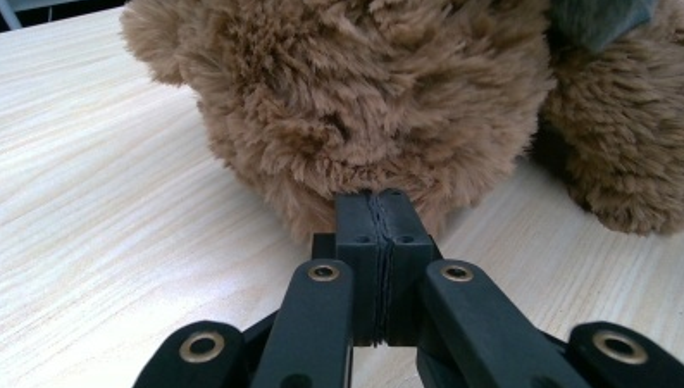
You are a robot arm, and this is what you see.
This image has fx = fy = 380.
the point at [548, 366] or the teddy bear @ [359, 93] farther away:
The teddy bear @ [359, 93].
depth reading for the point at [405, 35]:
10.9cm.
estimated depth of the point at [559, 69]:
14.5cm.
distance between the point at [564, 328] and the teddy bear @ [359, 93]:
10.8cm.
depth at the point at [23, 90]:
24.6cm.
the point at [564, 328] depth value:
13.1cm.
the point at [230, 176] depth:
18.7cm.
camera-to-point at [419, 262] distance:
8.0cm.
